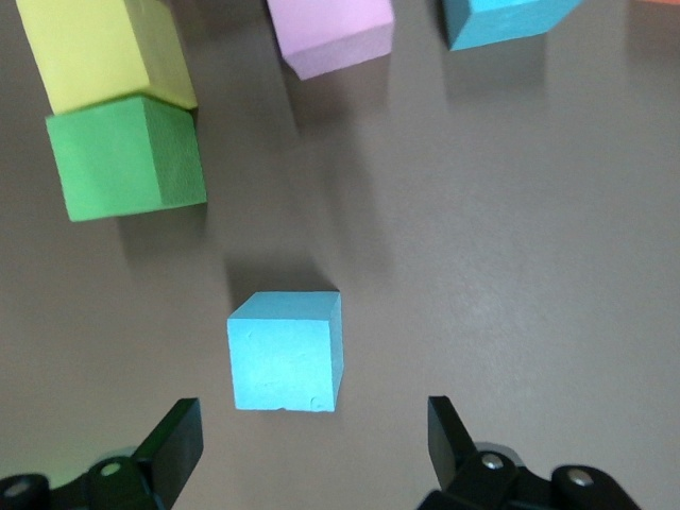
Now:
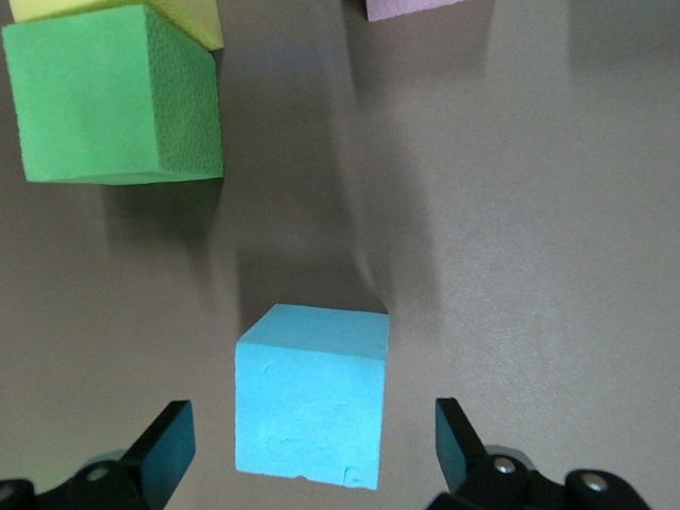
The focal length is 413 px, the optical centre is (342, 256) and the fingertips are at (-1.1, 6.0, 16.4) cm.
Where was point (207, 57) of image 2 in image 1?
[186, 116]
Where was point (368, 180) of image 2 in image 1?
[314, 194]
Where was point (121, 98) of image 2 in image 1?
[131, 160]
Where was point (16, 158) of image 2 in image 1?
[61, 205]
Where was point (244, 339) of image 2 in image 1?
[233, 316]
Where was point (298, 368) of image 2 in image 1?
[272, 332]
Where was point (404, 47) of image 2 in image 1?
[328, 96]
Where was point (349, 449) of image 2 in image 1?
[312, 385]
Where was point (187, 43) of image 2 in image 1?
[171, 111]
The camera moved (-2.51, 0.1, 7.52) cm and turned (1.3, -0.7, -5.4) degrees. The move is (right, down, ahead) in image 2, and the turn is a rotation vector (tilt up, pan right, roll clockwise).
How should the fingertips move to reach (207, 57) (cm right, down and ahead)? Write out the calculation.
Same point in image 1: (186, 116)
Lens distortion: small
With the camera's turn undone = (186, 116) rotated by (-1.3, 0.7, 5.4) degrees = (206, 113)
Shift in y = 113 − 57 = 56 px
Pixels from centre = 113 − 256 = -143 px
Depth = (focal length × move down − pixels from centre × move ahead) ÷ shift = (413 × 0.1 − (-143) × 7.52) ÷ 56 = (41.3 − (-1075.36)) ÷ 56 = 1116.66 ÷ 56 = 19.9 cm
Right of the camera = (x − centre x) × depth ÷ focal length = (207 − 342) × 19.9 ÷ 413 = -6.5 cm
Down from the camera = (y − centre y) × depth ÷ focal length = (57 − 256) × 19.9 ÷ 413 = -9.6 cm
Offset = (right, down, depth) − fingertips = (-6.5, -9.6, 19.9) − (-1.1, 6.0, 16.4) = (-5.4, -15.6, 3.5) cm
Between the fingers? no
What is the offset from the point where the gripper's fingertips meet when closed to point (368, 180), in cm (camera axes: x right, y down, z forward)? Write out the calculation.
Same point in image 1: (314, 194)
Lens distortion: small
With the camera's turn undone = (314, 194) rotated by (-1.3, 0.7, 5.4) degrees = (325, 201)
Shift in x = 325 − 368 = -43 px
Pixels from centre = 325 − 342 = -17 px
Depth = (focal length × move right − pixels from centre × move ahead) ÷ shift = (413 × (-2.51) − (-17) × 7.52) ÷ (-43) = (-1036.63 − (-127.84)) ÷ (-43) = -908.79 ÷ (-43) = 21.1 cm
Right of the camera = (x − centre x) × depth ÷ focal length = (368 − 342) × 21.1 ÷ 413 = 1.3 cm
Down from the camera = (y − centre y) × depth ÷ focal length = (180 − 256) × 21.1 ÷ 413 = -3.9 cm
Offset = (right, down, depth) − fingertips = (1.3, -3.9, 21.1) − (-1.1, 6.0, 16.4) = (2.4, -9.9, 4.7) cm
Between the fingers? no
